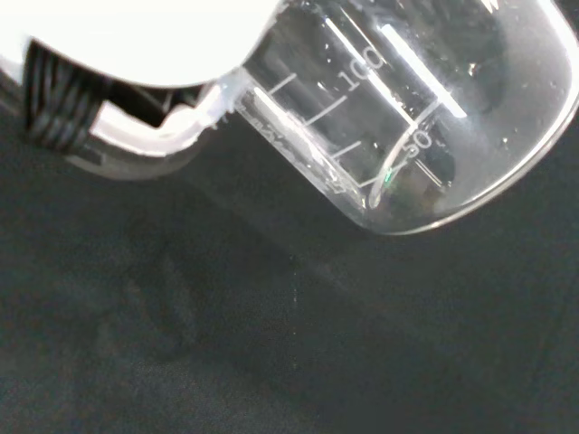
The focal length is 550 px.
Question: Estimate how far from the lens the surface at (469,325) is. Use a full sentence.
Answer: The surface at (469,325) is at a depth of 31.2 centimetres.

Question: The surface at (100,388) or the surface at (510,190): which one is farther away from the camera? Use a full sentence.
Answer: Looking at the surface at (100,388) and the surface at (510,190), the one further back is the surface at (510,190).

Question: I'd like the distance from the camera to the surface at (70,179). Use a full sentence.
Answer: The surface at (70,179) has a depth from the camera of 23.1 centimetres.

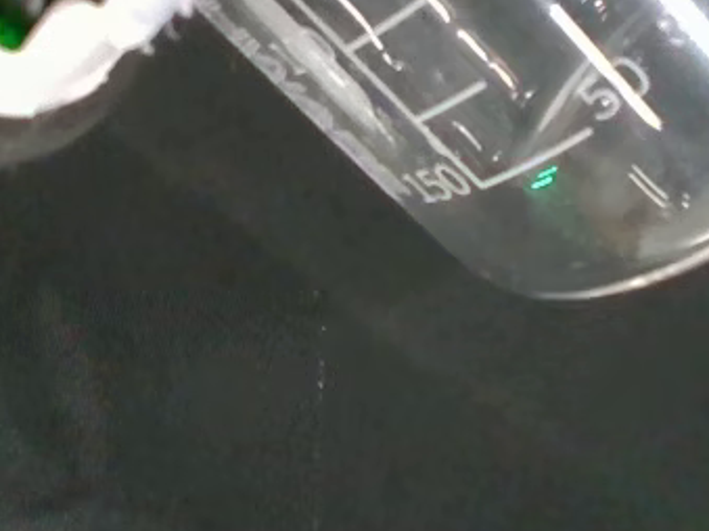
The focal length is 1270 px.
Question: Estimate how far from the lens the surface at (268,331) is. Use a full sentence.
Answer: The surface at (268,331) is at a depth of 27.9 centimetres.

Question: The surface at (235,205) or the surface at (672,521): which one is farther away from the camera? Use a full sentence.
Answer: Looking at the surface at (235,205) and the surface at (672,521), the one further back is the surface at (672,521).

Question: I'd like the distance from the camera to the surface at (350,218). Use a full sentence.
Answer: The surface at (350,218) has a depth from the camera of 28.7 centimetres.

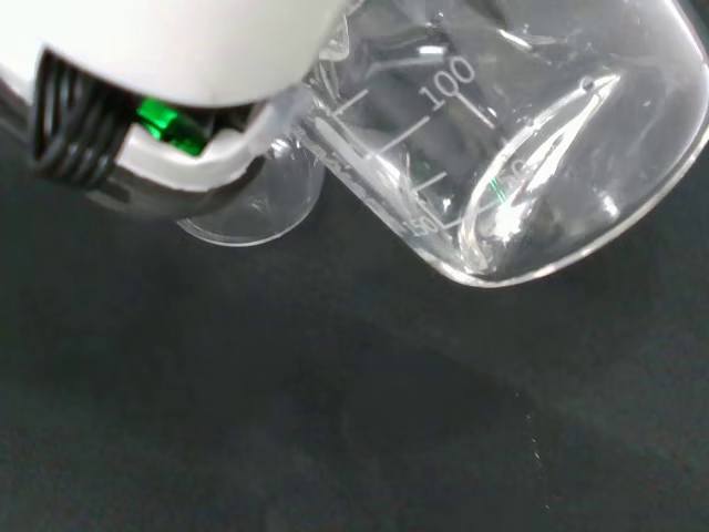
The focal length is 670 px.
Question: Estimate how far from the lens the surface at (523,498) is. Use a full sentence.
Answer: The surface at (523,498) is at a depth of 22.3 centimetres.

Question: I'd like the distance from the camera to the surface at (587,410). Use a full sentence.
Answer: The surface at (587,410) has a depth from the camera of 23.5 centimetres.

